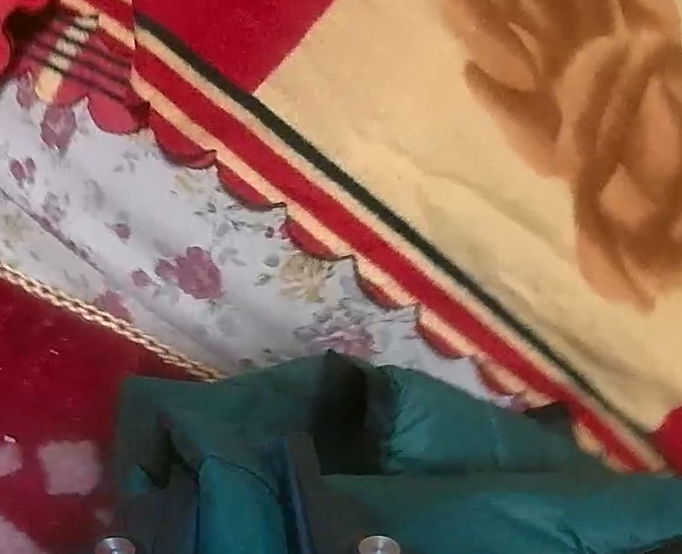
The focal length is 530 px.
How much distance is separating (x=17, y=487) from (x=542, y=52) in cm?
29.5

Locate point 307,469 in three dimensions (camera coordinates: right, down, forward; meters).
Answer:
(-0.006, 0.036, 0.096)

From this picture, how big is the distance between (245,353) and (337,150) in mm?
101

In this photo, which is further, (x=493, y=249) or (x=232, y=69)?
(x=493, y=249)

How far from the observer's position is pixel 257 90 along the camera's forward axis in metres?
0.214

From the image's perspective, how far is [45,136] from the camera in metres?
0.214

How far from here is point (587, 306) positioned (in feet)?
0.791

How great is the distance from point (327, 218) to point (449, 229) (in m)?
0.054

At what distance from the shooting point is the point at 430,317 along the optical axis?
241 millimetres

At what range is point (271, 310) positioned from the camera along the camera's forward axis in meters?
0.237

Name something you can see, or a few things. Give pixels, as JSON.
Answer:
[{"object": "dark green padded jacket", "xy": [505, 495]}]

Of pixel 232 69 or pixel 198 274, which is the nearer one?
pixel 232 69

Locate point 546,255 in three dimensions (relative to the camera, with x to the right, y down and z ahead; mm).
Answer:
(97, -11, 238)

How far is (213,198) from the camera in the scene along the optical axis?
0.225 m

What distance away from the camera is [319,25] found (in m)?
0.213

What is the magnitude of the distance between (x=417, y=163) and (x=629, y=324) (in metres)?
0.135

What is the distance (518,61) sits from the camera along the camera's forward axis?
0.228 m
